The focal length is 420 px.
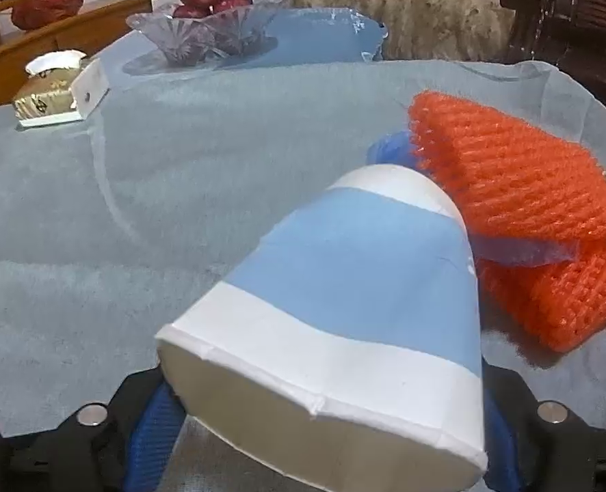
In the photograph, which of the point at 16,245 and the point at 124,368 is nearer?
the point at 124,368

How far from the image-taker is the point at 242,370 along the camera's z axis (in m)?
0.07

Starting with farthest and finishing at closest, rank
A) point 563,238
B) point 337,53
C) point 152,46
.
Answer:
point 152,46
point 337,53
point 563,238

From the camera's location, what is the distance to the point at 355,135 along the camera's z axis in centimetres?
35.8

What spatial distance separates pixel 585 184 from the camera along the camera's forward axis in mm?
161

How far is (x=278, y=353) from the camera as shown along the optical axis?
2.97 inches

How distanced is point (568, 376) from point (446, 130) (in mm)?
134

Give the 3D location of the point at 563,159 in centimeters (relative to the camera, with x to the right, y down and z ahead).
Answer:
(12.0, -3.8, 16.3)

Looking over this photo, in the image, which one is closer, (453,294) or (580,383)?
(453,294)

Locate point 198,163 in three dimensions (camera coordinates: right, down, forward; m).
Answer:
(-0.088, -0.068, 0.339)

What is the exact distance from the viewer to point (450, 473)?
0.07m

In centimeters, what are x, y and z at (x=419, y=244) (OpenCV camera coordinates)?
(2.8, 0.0, 9.8)

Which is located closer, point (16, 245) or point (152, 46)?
point (16, 245)

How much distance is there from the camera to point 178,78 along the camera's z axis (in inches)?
19.60

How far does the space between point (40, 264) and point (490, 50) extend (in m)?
2.17

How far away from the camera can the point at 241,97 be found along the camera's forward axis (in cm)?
43.9

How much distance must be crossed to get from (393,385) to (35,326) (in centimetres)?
22.8

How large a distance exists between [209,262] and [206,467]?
0.415 ft

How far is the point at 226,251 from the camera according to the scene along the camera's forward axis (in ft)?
0.83

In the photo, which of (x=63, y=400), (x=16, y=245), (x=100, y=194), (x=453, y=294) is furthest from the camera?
(x=100, y=194)

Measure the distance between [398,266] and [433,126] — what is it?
72 millimetres

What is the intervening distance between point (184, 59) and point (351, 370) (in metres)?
0.62

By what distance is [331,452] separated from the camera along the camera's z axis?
7.6 centimetres
